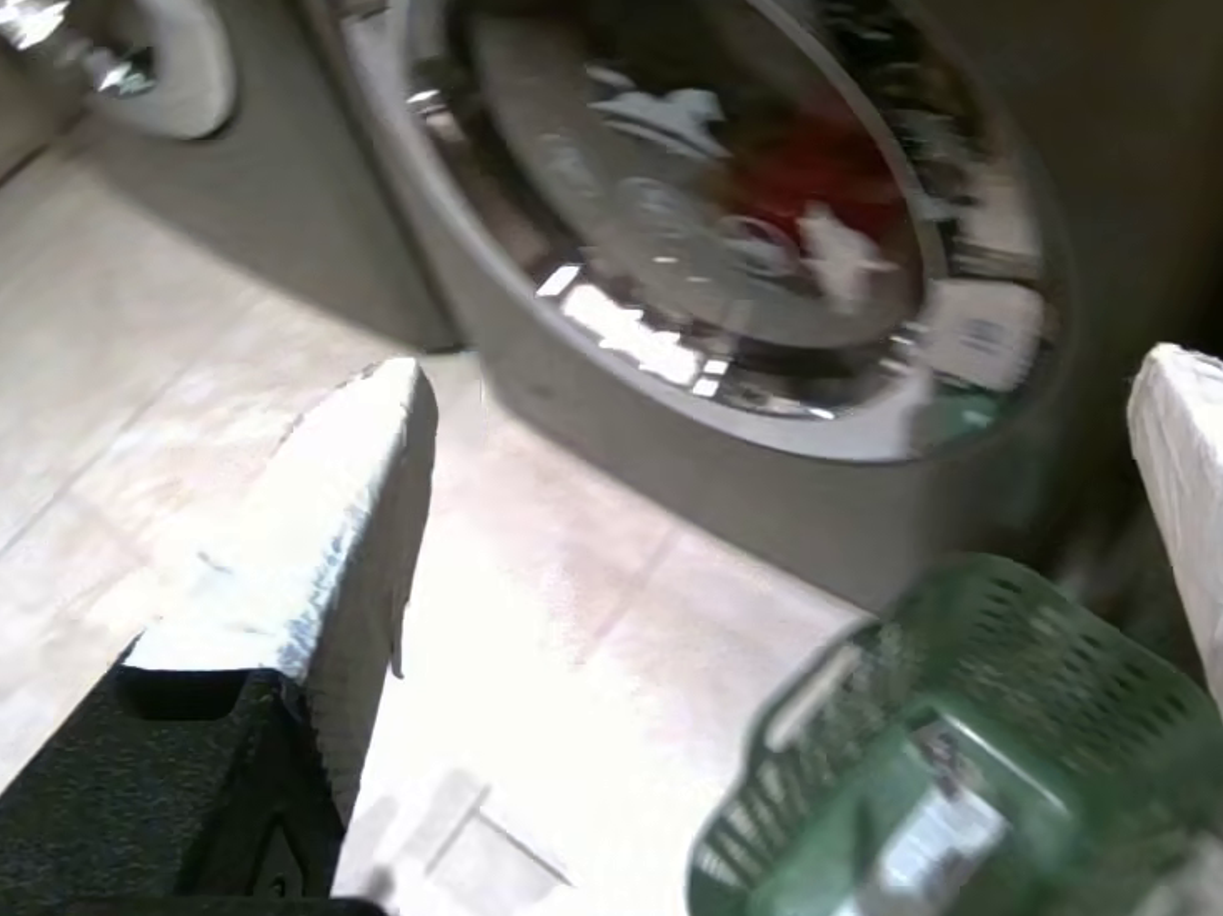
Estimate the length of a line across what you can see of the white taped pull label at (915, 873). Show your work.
True size: about 7.9 cm
Edges: (882, 847), (951, 901)
Apparent size = sqrt((951 - 882)^2 + (901 - 847)^2) = 88 px
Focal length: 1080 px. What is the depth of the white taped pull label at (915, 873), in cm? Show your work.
Depth = focal length * true size / apparent size = 1080 * 7.9 / 88 = 97.0 cm
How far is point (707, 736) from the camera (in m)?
1.09
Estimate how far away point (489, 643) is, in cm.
115.6
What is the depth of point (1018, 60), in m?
0.45
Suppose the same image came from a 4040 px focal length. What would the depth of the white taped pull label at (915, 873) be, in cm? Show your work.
Depth = focal length * true size / apparent size = 4040 * 7.9 / 88 = 362.7 cm
